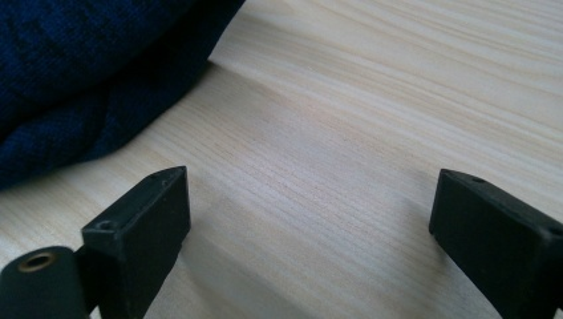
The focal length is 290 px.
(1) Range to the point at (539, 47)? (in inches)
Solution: Looks like 5.6 in.
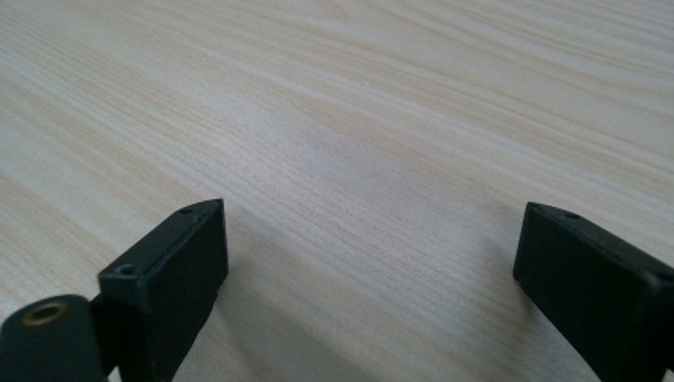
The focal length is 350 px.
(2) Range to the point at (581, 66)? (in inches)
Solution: Looks like 5.6 in.
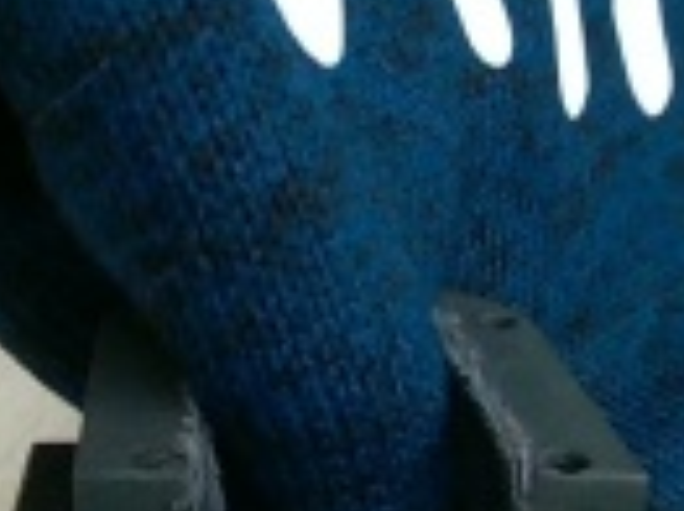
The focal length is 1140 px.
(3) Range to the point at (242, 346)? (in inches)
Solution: Looks like 3.3 in.
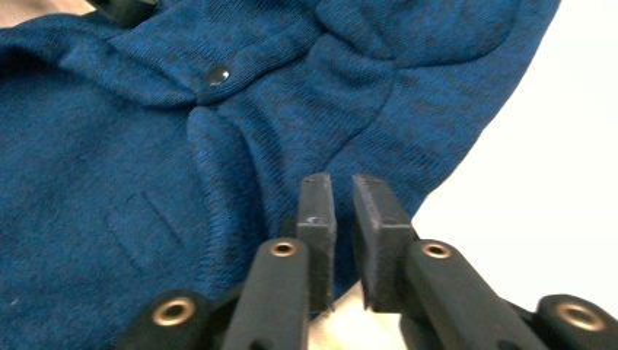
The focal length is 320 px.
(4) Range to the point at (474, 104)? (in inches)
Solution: Looks like 5.0 in.
